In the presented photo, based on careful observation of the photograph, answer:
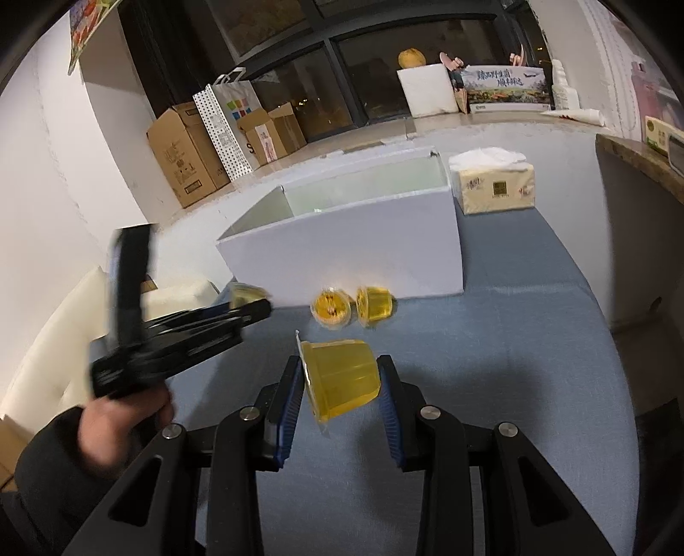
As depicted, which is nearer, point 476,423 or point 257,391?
point 476,423

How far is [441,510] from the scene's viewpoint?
0.130 feet

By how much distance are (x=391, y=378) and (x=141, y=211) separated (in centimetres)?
104.9

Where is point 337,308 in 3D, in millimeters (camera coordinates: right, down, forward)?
(1, 14, 282)

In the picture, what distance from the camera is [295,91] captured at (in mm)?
856

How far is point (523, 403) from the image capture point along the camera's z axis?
0.153 meters

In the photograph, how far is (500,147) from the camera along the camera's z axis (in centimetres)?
39.7

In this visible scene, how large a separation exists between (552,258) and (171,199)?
46.85 inches

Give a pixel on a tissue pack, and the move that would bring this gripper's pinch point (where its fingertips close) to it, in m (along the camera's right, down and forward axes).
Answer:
(496, 183), offset (0.245, -0.210, 0.198)

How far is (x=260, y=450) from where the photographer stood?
0.219 feet

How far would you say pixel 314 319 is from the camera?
1.038ft

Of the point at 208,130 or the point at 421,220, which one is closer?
the point at 421,220

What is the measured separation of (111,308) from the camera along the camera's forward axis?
0.115 m

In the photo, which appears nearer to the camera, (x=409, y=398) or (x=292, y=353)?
(x=409, y=398)

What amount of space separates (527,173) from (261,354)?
0.467 meters

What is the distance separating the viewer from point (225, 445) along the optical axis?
0.201 feet

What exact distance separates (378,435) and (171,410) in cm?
16.0

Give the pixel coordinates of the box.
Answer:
[354, 256]

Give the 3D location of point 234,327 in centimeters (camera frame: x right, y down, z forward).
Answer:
(-7.4, 2.3, 17.9)

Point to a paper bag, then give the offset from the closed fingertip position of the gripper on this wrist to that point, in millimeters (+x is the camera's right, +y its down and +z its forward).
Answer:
(231, 115), offset (-389, -695, 608)
